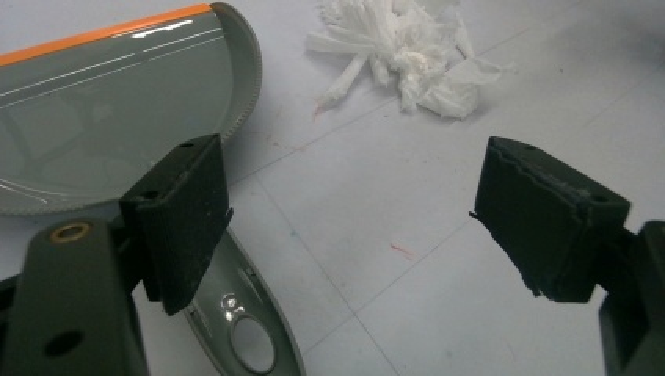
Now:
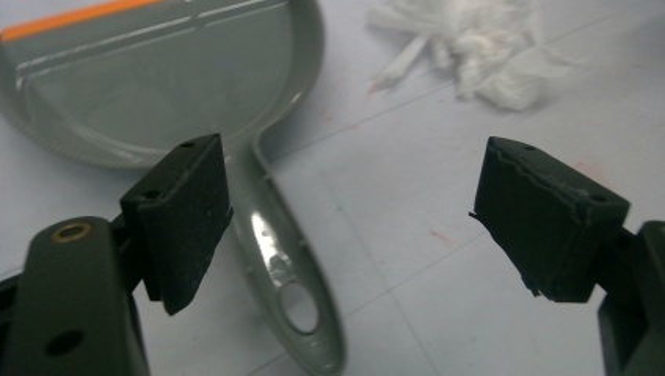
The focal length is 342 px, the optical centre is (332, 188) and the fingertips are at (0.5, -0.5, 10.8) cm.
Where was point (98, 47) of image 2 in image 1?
[34, 88]
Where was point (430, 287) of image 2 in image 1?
[397, 304]
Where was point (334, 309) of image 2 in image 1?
[291, 343]
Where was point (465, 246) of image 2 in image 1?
[427, 257]
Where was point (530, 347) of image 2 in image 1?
[511, 356]
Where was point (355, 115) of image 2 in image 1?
[302, 137]
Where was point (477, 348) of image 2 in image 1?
[453, 363]
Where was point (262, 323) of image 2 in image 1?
[212, 368]
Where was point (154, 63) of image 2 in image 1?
[94, 101]
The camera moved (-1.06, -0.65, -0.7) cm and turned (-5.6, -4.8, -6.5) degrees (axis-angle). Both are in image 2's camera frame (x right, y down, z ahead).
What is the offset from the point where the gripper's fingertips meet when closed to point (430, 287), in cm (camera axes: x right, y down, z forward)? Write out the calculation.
Match in image 1: (397, 304)
Lens distortion: small
Corrected for the turn = (397, 304) rotated by (5.6, 4.8, 6.5) degrees = (413, 278)
Disparity in x = 413 - 430 = -17 px
Pixels from centre = 413 - 332 = 81 px
Depth = (focal length * move right - pixels from centre * move ahead) / disparity = (342 * (-1.06) - 81 * (-0.7)) / (-17) = (-362.52 - (-56.7)) / (-17) = -305.82 / (-17) = 18.0 cm
Right of the camera = (x - centre x) * depth / focal length = (430 - 332) * 18.0 / 342 = 5.2 cm
Down from the camera = (y - centre y) * depth / focal length = (287 - 188) * 18.0 / 342 = 5.2 cm
From the fingertips = (right, down, depth) - fingertips = (5.2, 5.2, 18.0) - (0.5, -0.5, 10.8) = (4.7, 5.7, 7.2) cm
Is that point where the fingertips would close? no
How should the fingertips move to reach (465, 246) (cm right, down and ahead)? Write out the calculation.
Match in image 1: (427, 257)
Lens distortion: small
Corrected for the turn = (427, 257) rotated by (5.6, 4.8, 6.5) degrees = (450, 236)
Disparity in x = 450 - 465 = -15 px
Pixels from centre = 450 - 332 = 118 px
Depth = (focal length * move right - pixels from centre * move ahead) / disparity = (342 * (-1.06) - 118 * (-0.7)) / (-15) = (-362.52 - (-82.6)) / (-15) = -279.92 / (-15) = 18.7 cm
Right of the camera = (x - centre x) * depth / focal length = (465 - 332) * 18.7 / 342 = 7.3 cm
Down from the camera = (y - centre y) * depth / focal length = (246 - 188) * 18.7 / 342 = 3.2 cm
From the fingertips = (right, down, depth) - fingertips = (7.3, 3.2, 18.7) - (0.5, -0.5, 10.8) = (6.8, 3.7, 7.9) cm
Is that point where the fingertips would close? no
